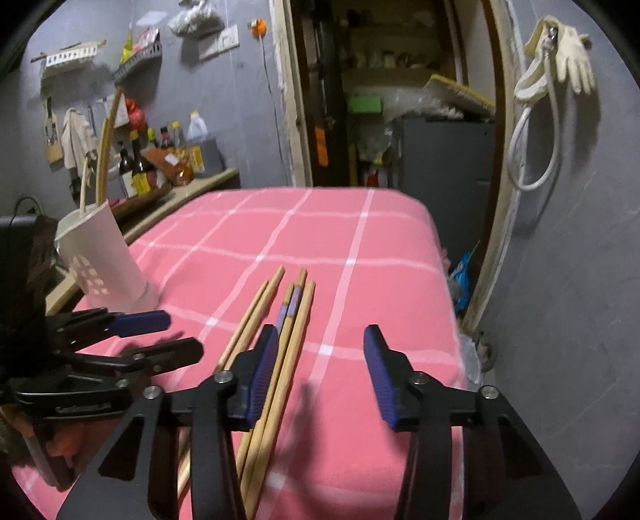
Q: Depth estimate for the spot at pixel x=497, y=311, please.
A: The camera is 82.7 centimetres from the spot at pixel x=497, y=311.
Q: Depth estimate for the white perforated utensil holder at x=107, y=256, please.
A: The camera is 17.6 centimetres from the white perforated utensil holder at x=107, y=256.
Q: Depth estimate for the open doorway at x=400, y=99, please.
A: The camera is 92.9 centimetres from the open doorway at x=400, y=99.
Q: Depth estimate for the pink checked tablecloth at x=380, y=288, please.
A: The camera is 22.0 centimetres from the pink checked tablecloth at x=380, y=288.
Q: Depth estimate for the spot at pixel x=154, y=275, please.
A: The camera is 27.7 centimetres from the spot at pixel x=154, y=275.
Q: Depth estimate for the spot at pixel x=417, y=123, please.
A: The camera is 85.4 centimetres from the spot at pixel x=417, y=123.
